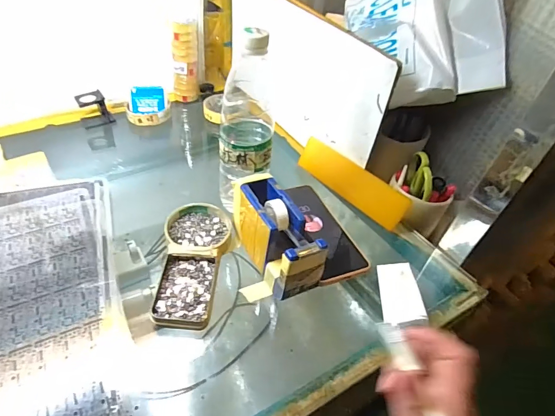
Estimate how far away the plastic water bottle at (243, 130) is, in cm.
43.1
